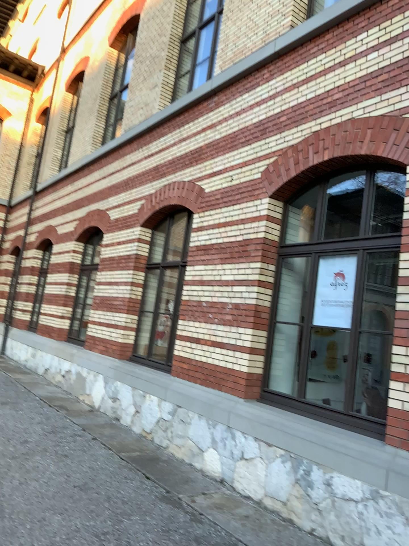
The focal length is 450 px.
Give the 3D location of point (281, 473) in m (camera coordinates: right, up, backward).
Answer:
(0.72, -1.91, -4.18)

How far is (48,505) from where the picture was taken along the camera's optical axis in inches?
145

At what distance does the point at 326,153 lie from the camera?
4668 mm

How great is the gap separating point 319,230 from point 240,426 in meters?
2.26

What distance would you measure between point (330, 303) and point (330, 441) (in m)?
1.40

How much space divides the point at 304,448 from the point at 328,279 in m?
1.69

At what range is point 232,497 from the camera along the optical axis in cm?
429

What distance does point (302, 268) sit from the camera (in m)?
4.89

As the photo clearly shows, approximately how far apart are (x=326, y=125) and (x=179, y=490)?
12.9 feet

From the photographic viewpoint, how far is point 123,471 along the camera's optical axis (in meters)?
4.69

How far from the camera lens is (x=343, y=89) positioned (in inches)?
182

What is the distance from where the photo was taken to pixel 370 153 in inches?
167

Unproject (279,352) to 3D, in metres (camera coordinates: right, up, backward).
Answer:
(0.83, -0.93, -4.96)

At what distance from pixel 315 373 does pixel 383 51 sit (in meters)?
3.21

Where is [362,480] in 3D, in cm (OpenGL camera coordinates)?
(125, -167, -356)

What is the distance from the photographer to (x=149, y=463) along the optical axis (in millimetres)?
4984

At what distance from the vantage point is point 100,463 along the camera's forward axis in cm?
484
